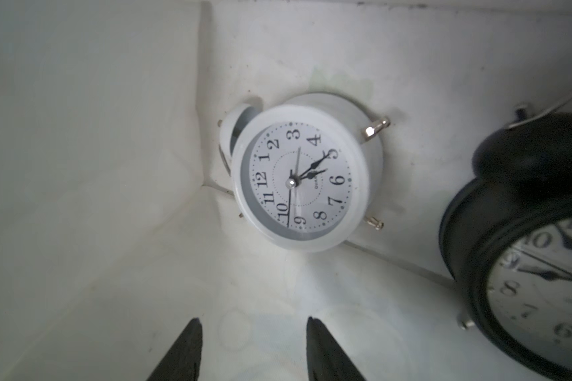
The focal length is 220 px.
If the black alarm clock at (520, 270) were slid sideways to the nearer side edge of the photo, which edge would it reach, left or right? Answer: Right
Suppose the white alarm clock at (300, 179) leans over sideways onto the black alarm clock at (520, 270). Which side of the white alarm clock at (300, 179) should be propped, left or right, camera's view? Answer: Right
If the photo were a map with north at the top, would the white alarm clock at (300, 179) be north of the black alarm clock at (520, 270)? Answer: Yes
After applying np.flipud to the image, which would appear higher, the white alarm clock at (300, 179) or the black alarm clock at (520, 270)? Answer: The black alarm clock
